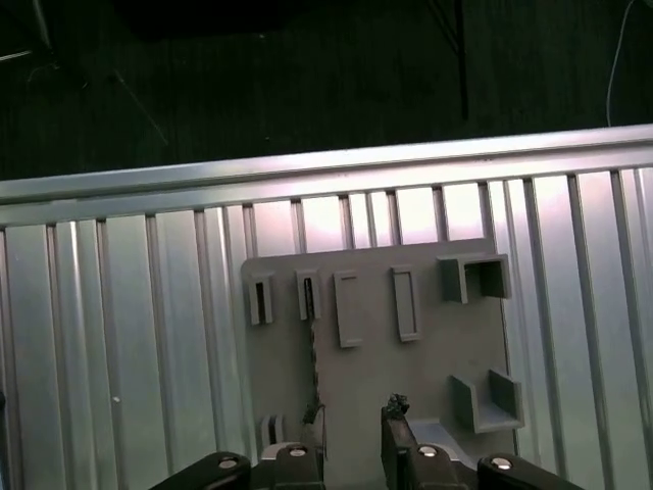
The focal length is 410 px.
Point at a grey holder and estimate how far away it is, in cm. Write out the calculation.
Pixel: (493, 412)
Edges: (454, 405), (521, 396)
Size in the image = sqrt((521 - 454)**2 + (405 - 396)**2) = 68 px
True size ~ 5.0 cm
Depth = focal length * true size / size in the image = 410 * 5.0 / 68 = 30.1 cm
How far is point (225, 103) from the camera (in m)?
1.116
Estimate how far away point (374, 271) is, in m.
0.327
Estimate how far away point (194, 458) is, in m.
0.320
